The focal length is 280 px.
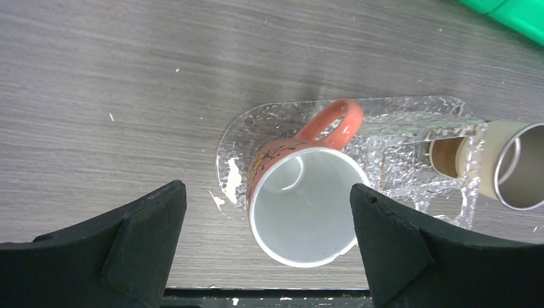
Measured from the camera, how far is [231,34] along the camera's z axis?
24.1 cm

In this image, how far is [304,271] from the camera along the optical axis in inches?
12.34

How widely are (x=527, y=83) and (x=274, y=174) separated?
31.0 cm

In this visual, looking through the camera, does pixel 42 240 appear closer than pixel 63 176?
Yes

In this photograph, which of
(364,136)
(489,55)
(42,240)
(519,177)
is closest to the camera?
(42,240)

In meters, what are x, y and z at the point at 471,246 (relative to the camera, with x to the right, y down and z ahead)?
(0.046, 0.021, 0.063)

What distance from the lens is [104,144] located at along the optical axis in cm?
24.1

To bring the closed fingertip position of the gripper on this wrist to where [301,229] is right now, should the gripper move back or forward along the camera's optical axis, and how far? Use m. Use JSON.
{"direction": "forward", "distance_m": 0.060}

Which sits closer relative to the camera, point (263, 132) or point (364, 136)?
point (364, 136)

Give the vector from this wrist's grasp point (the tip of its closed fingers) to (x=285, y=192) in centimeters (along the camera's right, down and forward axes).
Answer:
(1.6, 1.9, 12.8)

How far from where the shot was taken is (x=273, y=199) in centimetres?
26.7

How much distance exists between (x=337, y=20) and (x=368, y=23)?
0.032 m

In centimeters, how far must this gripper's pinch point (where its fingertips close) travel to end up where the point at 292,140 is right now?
6.1

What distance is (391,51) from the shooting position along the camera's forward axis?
0.899ft

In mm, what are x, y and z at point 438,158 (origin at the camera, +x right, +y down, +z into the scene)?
(174, 2, 287)

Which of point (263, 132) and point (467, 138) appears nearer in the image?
point (467, 138)

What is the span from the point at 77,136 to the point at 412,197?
0.282m

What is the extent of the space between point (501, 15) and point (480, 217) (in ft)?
0.771

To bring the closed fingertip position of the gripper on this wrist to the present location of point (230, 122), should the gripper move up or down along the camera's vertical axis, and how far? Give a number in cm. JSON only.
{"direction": "up", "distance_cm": 4.8}

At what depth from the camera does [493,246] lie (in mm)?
60

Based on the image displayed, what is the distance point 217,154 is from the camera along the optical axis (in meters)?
0.262

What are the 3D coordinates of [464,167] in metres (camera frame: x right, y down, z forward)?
(0.156, 0.009, 0.221)

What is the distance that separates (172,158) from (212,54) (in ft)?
0.329

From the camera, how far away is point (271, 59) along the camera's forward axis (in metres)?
0.253

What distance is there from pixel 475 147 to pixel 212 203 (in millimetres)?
231

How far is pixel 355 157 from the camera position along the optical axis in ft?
0.671

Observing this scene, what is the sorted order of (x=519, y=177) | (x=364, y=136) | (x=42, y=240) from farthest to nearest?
(x=519, y=177)
(x=364, y=136)
(x=42, y=240)
